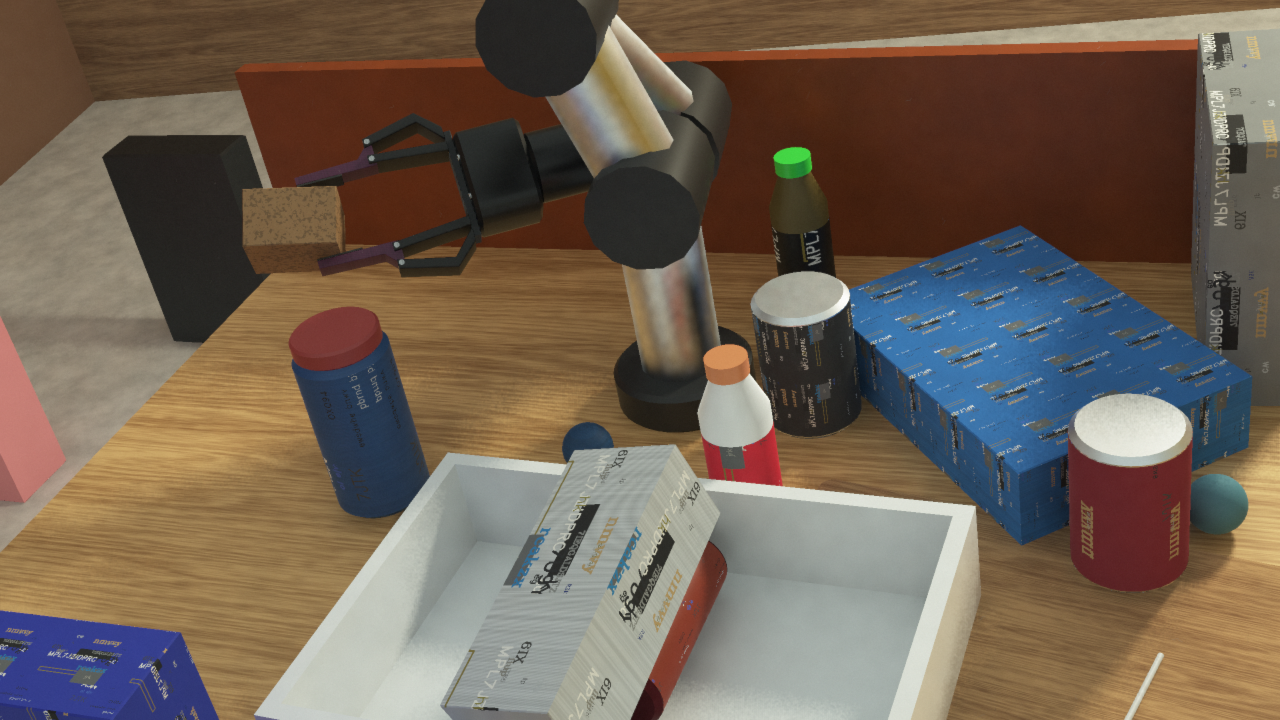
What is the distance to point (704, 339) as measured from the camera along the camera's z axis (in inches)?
47.75

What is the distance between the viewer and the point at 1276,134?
1027mm

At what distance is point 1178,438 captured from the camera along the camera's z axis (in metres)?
0.945

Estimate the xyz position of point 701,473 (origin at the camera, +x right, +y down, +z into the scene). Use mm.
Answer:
(47, 86, 1178)

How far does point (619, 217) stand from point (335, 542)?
12.96 inches

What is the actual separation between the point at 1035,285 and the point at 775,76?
297 mm

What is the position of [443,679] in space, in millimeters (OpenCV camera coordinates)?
(-130, 212, 1032)

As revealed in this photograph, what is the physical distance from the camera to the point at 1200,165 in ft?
3.801

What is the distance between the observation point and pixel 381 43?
3.809m

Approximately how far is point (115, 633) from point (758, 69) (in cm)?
79.8

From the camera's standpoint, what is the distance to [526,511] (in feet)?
3.646

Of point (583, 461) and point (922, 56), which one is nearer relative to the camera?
point (583, 461)

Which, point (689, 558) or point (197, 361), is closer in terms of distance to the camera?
point (689, 558)

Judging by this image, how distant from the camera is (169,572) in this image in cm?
118.6

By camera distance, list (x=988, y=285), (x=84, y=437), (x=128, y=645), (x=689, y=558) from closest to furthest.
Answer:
(x=128, y=645)
(x=689, y=558)
(x=988, y=285)
(x=84, y=437)

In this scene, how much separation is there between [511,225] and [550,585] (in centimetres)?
41.9

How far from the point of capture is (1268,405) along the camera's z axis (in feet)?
3.711
